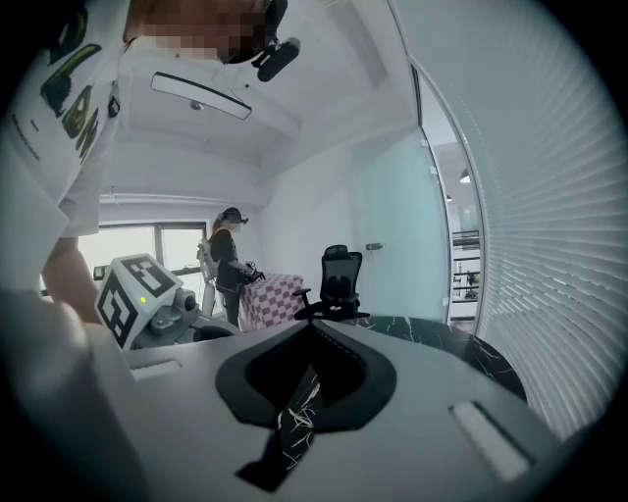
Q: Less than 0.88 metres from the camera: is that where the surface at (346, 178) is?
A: No
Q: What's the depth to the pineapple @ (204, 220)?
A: Not visible
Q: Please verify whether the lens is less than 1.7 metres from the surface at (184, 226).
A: No
